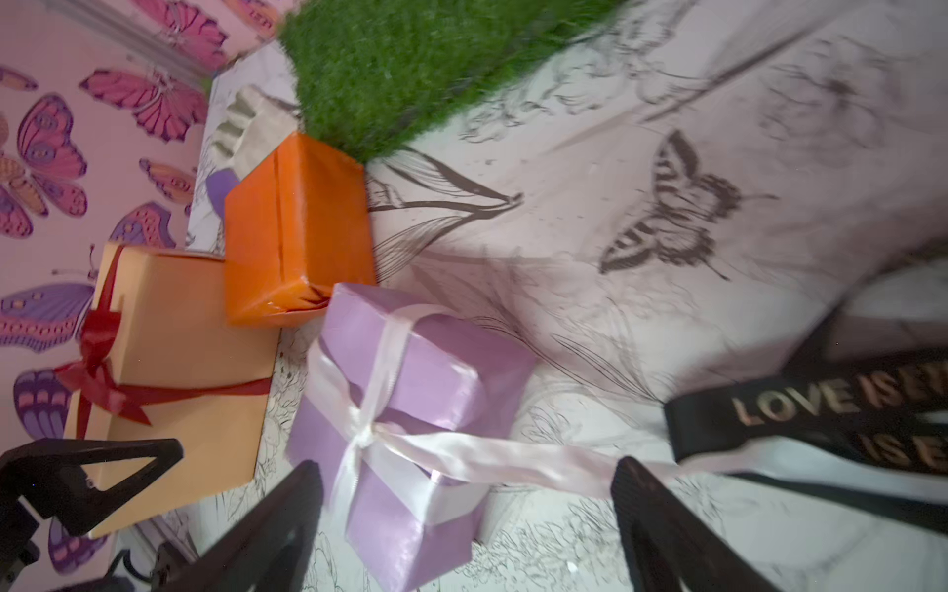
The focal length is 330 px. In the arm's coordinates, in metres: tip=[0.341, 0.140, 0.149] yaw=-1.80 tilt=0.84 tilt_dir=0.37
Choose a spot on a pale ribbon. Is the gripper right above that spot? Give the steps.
Pale ribbon: pixel (479, 461)
Going straight down, the gripper lands at: (584, 415)
Error right in the picture ≈ -0.035 m
Error up in the picture ≈ -0.014 m
Picture right, in the arm's axes = (cos(yaw), sin(yaw)) = (cos(-1.80), sin(-1.80)) = (-0.227, -0.974)
Picture up, in the arm's axes = (-sin(yaw), cos(yaw)) = (0.974, -0.227)
Move = error right × picture right + error up × picture up = -0.035 × (-0.227, -0.974) + (-0.014) × (0.974, -0.227) = (-0.006, 0.037) m
Target = tip + move = (0.341, 0.140) + (-0.006, 0.037) = (0.335, 0.177) m
Length of the move = √((-0.006)² + 0.037²) = 0.037 m
Lined up (within 0.02 m)? 0.037 ≥ 0.02, so no
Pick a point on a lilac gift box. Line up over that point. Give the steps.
Lilac gift box: pixel (465, 368)
Going straight down, the gripper lands at: (584, 415)
Error right in the picture ≈ -0.039 m
Error up in the picture ≈ 0.028 m
Picture right, in the arm's axes = (cos(yaw), sin(yaw)) = (cos(-1.80), sin(-1.80)) = (-0.227, -0.974)
Picture up, in the arm's axes = (-sin(yaw), cos(yaw)) = (0.974, -0.227)
Move = error right × picture right + error up × picture up = -0.039 × (-0.227, -0.974) + 0.028 × (0.974, -0.227) = (0.036, 0.032) m
Target = tip + move = (0.341, 0.140) + (0.036, 0.032) = (0.377, 0.172) m
Length of the move = √(0.036² + 0.032²) = 0.048 m
Lined up already (within 0.02 m)? 0.048 ≥ 0.02, so no
